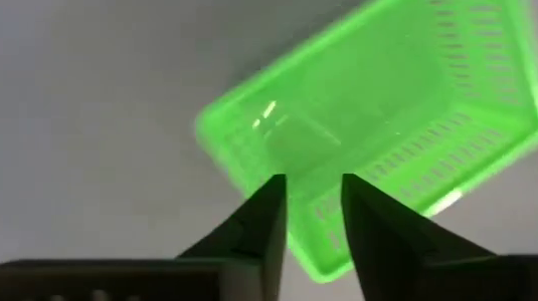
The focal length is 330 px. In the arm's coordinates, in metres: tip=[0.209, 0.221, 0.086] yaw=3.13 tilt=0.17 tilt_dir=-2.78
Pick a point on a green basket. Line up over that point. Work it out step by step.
Green basket: pixel (403, 102)
Spot straight below the gripper: (283, 120)
Error right in the image ~ 0.080 m
Error up in the image ~ 0.008 m
Image right, in the arm's axes = (cos(yaw), sin(yaw)) = (cos(3.13), sin(3.13)) = (-1.000, 0.012)
Image up, in the arm's axes = (-sin(yaw), cos(yaw)) = (-0.012, -1.000)
Move = error right * image right + error up * image up = 0.080 * (-1.000, 0.012) + 0.008 * (-0.012, -1.000) = (-0.080, -0.007) m
Goal = tip + move = (0.209, 0.221) + (-0.080, -0.007) = (0.129, 0.214) m
Length of the move = sqrt((-0.080)**2 + (-0.007)**2) = 0.080 m
Lined up before moving (within 0.02 m)? 0.080 >= 0.02, so no
